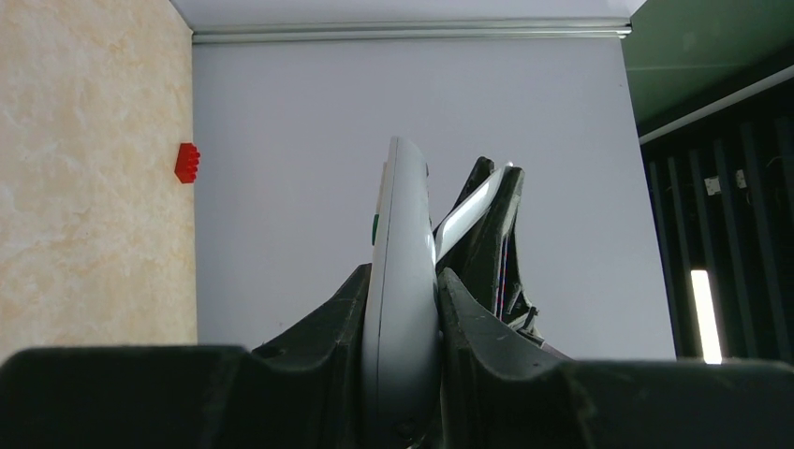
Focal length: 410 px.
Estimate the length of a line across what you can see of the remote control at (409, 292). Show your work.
True size ≈ 1.8 cm
Edges: (368, 292), (434, 292)
Size in pixels = 434 - 368 = 66 px
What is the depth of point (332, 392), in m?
0.065
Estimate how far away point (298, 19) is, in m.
0.819
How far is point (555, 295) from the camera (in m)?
0.834
